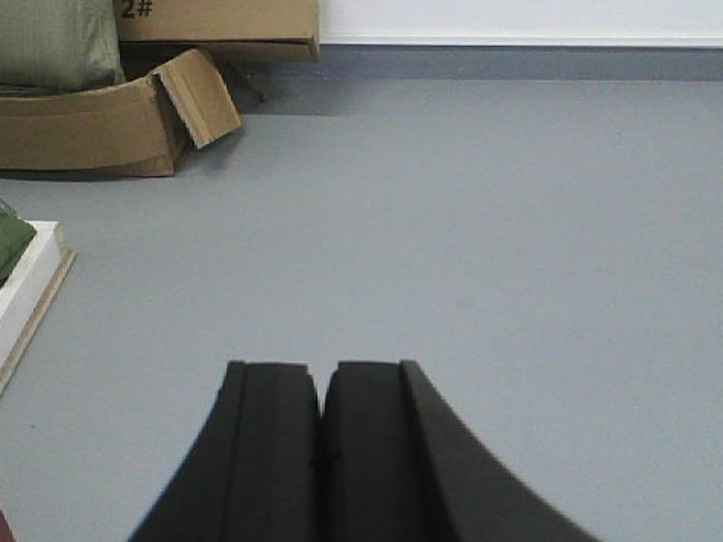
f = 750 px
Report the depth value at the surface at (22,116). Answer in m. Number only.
1.67
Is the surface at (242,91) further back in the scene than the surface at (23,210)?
Yes
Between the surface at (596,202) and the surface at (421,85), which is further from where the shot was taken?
surface at (421,85)
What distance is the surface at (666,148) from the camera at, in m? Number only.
1.96
